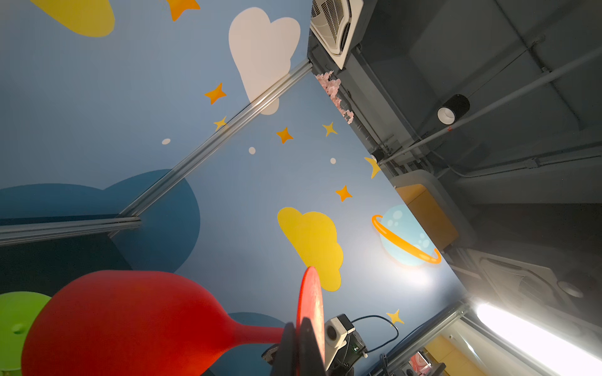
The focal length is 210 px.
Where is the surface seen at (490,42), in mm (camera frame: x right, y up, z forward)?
(1735, 1400, 1903)

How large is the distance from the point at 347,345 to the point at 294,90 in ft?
2.487

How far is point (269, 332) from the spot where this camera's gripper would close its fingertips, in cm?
3.0

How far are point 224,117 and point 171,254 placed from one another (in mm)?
509

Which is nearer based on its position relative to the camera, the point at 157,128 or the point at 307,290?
the point at 307,290

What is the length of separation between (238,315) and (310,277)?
0.801 m

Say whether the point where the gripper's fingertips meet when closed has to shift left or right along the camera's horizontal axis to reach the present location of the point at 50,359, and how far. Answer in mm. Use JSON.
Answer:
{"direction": "left", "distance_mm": 106}

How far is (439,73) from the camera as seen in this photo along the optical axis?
2519 millimetres

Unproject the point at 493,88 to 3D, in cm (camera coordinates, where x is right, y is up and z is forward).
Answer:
(194.1, 111.4, 209.2)

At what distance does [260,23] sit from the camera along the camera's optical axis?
0.484 metres

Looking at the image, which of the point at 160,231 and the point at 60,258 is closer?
the point at 60,258

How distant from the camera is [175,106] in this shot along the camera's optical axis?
0.522m

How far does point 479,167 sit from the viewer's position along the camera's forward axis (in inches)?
101.43

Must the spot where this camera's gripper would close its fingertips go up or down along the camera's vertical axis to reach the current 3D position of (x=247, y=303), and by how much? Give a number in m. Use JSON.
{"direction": "down", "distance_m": 0.284}

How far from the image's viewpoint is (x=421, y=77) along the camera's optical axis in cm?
276.6

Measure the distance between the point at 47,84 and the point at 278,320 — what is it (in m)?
0.816

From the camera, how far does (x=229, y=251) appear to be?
0.800m

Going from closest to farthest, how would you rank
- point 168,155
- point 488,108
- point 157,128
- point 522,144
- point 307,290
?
point 307,290 → point 157,128 → point 168,155 → point 488,108 → point 522,144

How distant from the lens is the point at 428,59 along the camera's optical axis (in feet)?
8.291

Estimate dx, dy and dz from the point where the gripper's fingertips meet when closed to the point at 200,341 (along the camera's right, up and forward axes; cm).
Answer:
(-4.9, -1.2, 1.5)

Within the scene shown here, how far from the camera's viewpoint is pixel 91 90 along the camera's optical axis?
365 mm

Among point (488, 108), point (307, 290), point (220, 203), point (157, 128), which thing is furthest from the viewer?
point (488, 108)

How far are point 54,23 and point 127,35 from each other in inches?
3.27

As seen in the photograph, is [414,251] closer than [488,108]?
Yes

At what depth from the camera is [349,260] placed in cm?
80.3

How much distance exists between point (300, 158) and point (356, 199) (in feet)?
0.837

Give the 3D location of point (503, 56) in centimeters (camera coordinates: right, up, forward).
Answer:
(182.8, 126.4, 188.0)
